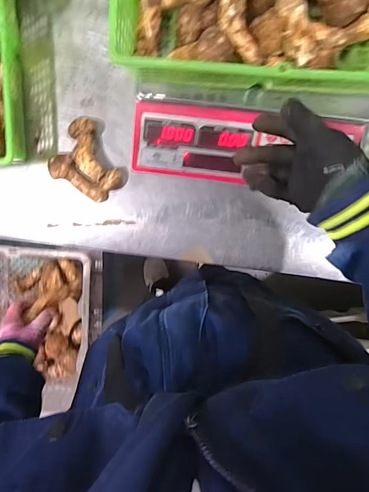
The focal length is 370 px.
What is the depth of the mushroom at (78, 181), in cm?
57.3
